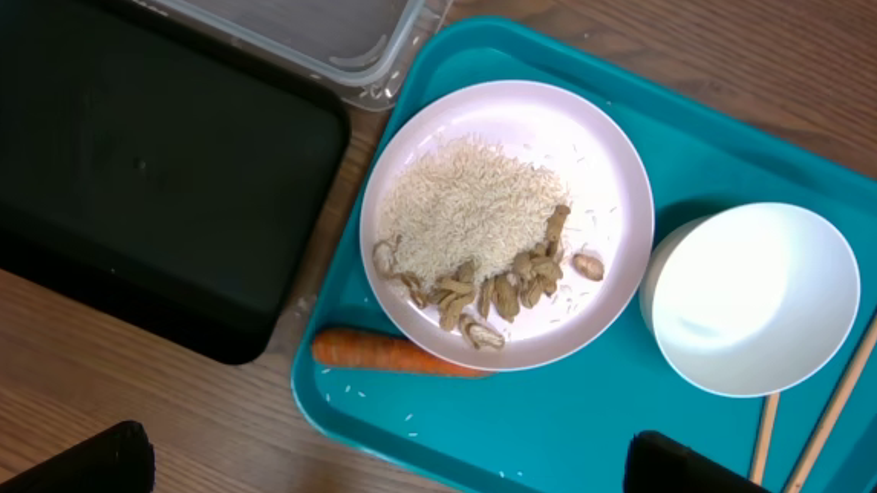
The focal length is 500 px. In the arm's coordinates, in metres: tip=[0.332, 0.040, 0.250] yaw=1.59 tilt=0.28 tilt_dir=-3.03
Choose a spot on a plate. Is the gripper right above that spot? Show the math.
Plate: pixel (527, 117)
Where the gripper would land: (400, 260)
Offset right in the image ≈ 0.080 m
Offset up in the image ≈ 0.092 m
Image right, in the arm's axes = (cos(yaw), sin(yaw)) = (cos(1.59), sin(1.59)) = (-0.019, 1.000)
Image up, in the arm's axes = (-sin(yaw), cos(yaw)) = (-1.000, -0.019)
Move = offset right × image right + offset up × image up = 0.080 × (-0.019, 1.000) + 0.092 × (-1.000, -0.019) = (-0.094, 0.078) m
Target = tip + move = (0.332, 0.040) + (-0.094, 0.078) = (0.238, 0.118) m
Length of the move = √((-0.094)² + 0.078²) = 0.122 m
Lined up (within 0.02 m)? 0.122 ≥ 0.02, so no
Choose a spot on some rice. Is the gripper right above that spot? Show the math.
Rice: pixel (469, 204)
Where the gripper would land: (400, 260)
Offset right in the image ≈ 0.045 m
Offset up in the image ≈ 0.037 m
Image right, in the arm's axes = (cos(yaw), sin(yaw)) = (cos(1.59), sin(1.59)) = (-0.019, 1.000)
Image up, in the arm's axes = (-sin(yaw), cos(yaw)) = (-1.000, -0.019)
Move = offset right × image right + offset up × image up = 0.045 × (-0.019, 1.000) + 0.037 × (-1.000, -0.019) = (-0.038, 0.044) m
Target = tip + move = (0.332, 0.040) + (-0.038, 0.044) = (0.294, 0.084) m
Length of the move = √((-0.038)² + 0.044²) = 0.058 m
Lined up (within 0.02 m)? 0.058 ≥ 0.02, so no
